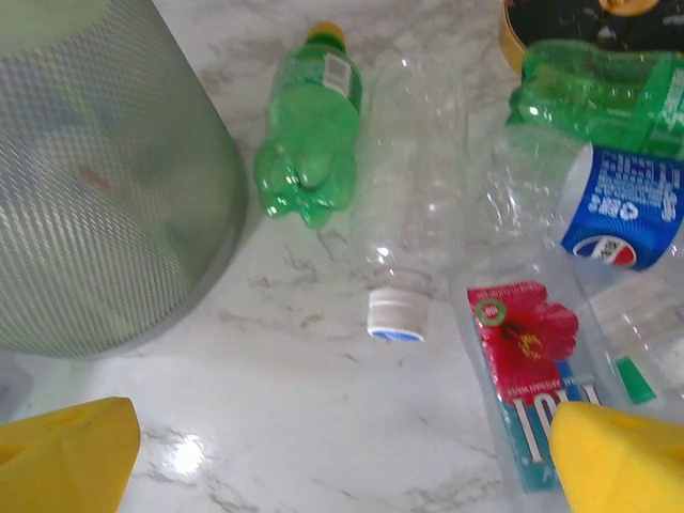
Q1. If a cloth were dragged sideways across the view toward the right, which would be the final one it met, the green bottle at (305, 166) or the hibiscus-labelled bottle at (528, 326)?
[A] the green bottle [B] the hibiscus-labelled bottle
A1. B

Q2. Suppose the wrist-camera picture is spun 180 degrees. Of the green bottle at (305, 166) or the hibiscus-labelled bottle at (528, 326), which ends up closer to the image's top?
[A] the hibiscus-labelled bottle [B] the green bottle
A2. A

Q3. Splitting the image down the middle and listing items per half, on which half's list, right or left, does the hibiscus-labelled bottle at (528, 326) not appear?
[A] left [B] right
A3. A

